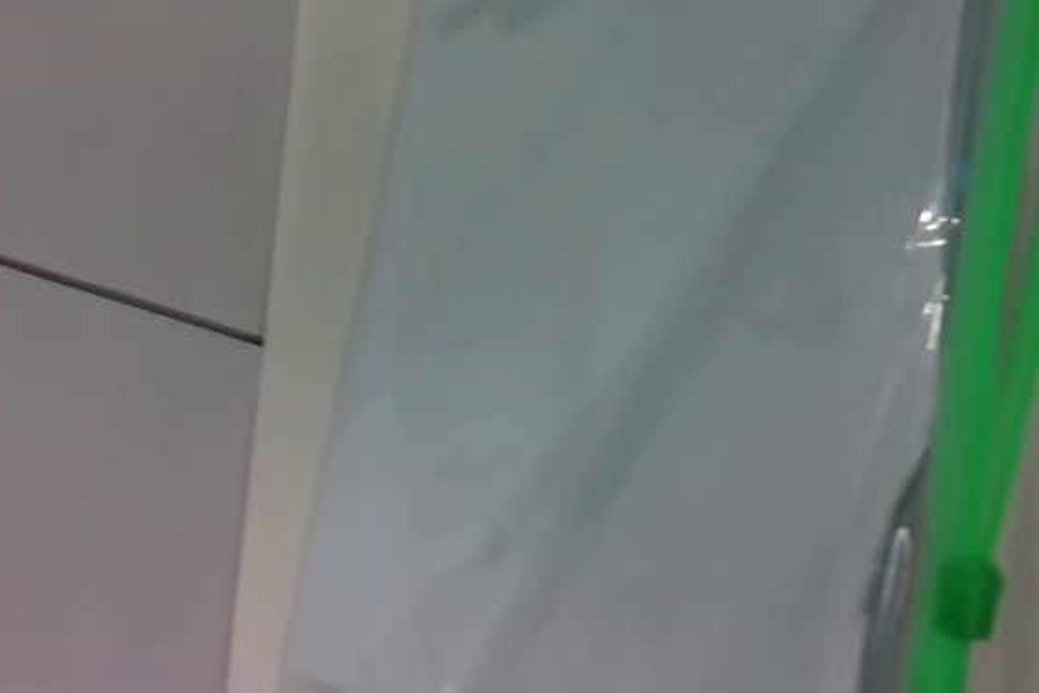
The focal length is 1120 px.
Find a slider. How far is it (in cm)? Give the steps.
Location: (968, 598)
Opposite edges: (963, 638), (972, 555)
Apparent size = sqrt((972 - 963)^2 + (638 - 555)^2) = 83 px
Actual size ≈ 1.6 cm
Distance from the camera = focal length * actual size / apparent size = 1120 * 1.6 / 83 = 21.6 cm
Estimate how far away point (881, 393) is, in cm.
25.0
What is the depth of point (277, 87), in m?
0.473
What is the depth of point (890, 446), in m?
0.245
